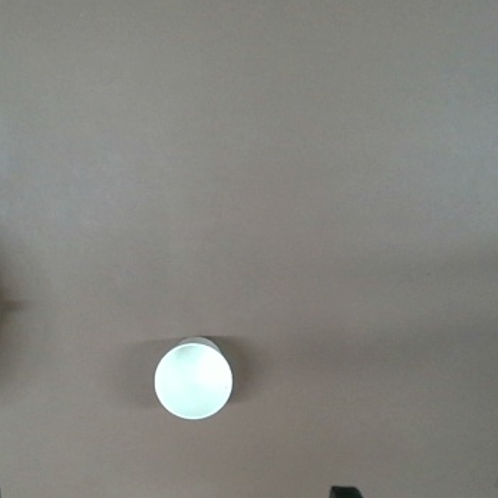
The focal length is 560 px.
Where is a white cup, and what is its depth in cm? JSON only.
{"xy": [193, 378], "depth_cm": 54.8}
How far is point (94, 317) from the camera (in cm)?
62.8
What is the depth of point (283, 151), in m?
0.595
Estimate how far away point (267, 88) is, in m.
0.585
